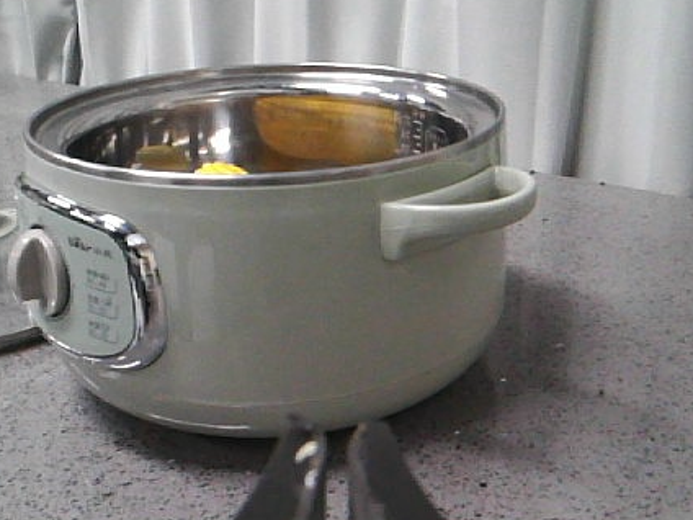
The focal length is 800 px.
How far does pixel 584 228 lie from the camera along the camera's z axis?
61.2 centimetres

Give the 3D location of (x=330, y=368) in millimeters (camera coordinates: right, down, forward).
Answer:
(-7, 46, 335)

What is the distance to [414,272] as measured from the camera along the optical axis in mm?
333

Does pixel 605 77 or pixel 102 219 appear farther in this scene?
pixel 605 77

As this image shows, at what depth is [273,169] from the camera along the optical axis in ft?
1.64

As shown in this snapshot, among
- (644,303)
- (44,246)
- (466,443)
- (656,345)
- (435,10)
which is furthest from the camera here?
(435,10)

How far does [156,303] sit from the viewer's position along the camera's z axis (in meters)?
0.32

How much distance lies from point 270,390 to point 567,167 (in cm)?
48.4

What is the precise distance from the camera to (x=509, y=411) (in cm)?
39.3

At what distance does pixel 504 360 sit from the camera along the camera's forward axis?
437mm

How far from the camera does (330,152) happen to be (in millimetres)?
497

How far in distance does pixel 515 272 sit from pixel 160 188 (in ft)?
0.99

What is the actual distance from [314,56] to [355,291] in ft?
1.87

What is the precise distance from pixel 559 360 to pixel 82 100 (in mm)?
295

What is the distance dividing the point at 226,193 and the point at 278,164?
0.20m

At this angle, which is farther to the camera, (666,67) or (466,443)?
(666,67)

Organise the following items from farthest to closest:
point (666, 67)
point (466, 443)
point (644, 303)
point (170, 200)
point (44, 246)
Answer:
point (666, 67) → point (644, 303) → point (466, 443) → point (44, 246) → point (170, 200)

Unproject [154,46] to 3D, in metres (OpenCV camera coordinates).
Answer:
(-0.228, -0.253, 0.949)

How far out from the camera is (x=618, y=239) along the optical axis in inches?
23.31

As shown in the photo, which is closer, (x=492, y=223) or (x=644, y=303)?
(x=492, y=223)

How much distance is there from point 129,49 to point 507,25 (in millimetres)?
507

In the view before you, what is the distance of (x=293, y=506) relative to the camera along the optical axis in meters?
0.09

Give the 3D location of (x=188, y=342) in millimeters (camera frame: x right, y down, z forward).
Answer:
(-64, 34, 326)
